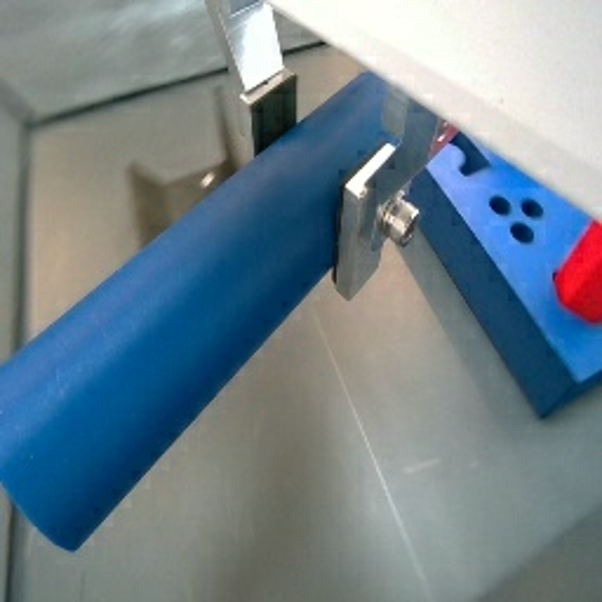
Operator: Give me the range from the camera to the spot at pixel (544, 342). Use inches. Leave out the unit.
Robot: 10.3
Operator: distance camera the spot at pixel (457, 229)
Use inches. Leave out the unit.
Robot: 12.6
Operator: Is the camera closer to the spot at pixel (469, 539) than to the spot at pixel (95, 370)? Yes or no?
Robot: no
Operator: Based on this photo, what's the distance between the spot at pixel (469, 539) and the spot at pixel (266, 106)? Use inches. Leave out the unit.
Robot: 9.6
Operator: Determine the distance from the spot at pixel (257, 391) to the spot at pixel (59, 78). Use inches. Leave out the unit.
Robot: 16.2
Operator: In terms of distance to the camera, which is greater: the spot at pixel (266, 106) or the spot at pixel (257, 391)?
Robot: spot at pixel (257, 391)
